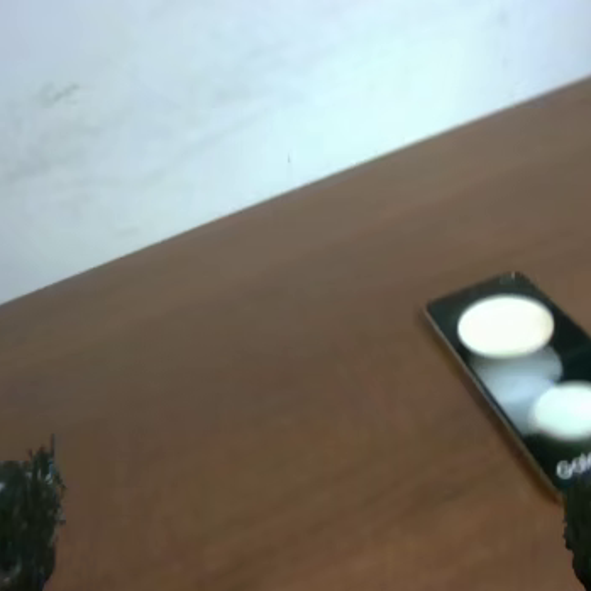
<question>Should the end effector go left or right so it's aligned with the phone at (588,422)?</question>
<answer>right</answer>
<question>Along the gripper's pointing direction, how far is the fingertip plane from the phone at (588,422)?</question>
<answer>Approximately 146 millimeters.</answer>
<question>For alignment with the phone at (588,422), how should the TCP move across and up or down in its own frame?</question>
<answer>Right by 130 millimeters; down by 98 millimeters.</answer>
